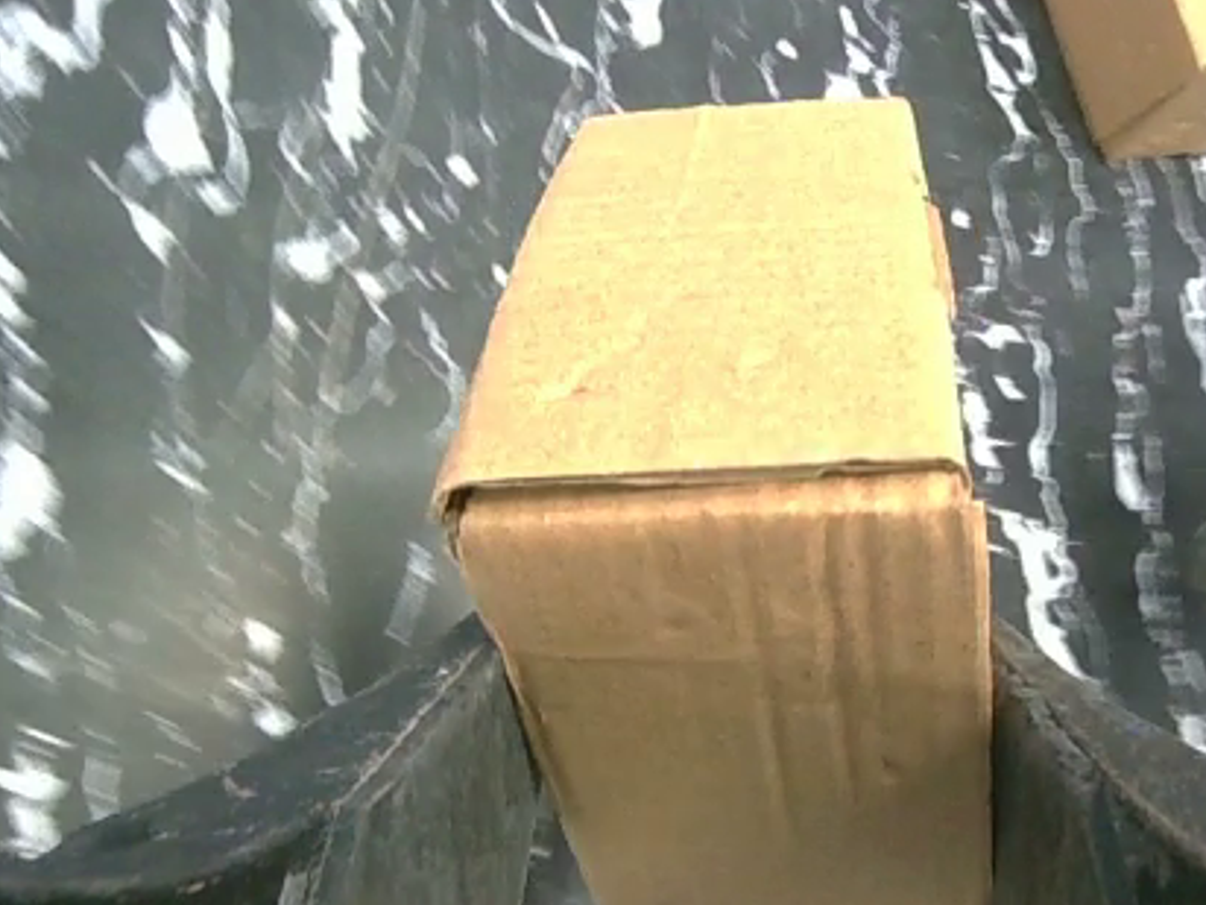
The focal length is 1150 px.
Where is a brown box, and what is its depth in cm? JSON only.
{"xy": [712, 514], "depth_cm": 10.5}
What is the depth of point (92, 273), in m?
0.294
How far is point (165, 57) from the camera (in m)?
0.313
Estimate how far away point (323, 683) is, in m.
0.300
